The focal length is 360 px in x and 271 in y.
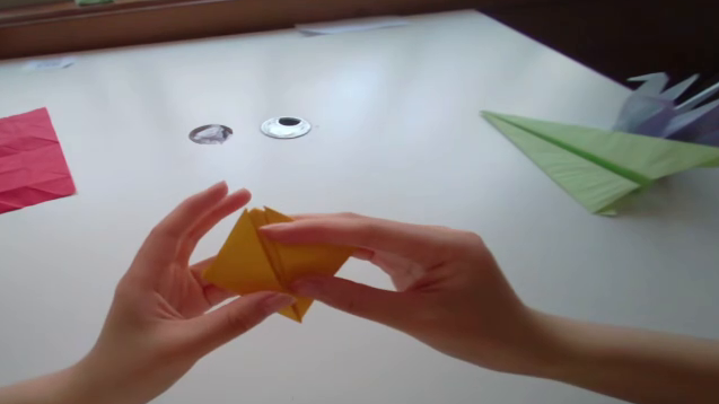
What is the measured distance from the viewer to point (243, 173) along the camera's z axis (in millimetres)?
1172

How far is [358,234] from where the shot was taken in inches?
6.03

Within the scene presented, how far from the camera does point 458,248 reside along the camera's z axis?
0.158 meters

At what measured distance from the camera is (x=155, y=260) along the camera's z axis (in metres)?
0.140

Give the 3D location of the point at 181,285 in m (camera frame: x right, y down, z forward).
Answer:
(-0.087, 0.056, 0.162)

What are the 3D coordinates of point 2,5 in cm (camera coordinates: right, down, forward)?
(-68.2, -53.3, 57.2)

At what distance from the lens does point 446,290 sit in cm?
15.7

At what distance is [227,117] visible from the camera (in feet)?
3.326

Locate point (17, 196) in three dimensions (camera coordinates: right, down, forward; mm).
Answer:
(-380, -17, 310)

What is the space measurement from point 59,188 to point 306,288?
0.370 metres

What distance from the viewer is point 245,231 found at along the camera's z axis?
0.493ft

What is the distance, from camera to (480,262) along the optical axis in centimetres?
16.0

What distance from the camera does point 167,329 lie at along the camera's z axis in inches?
4.97
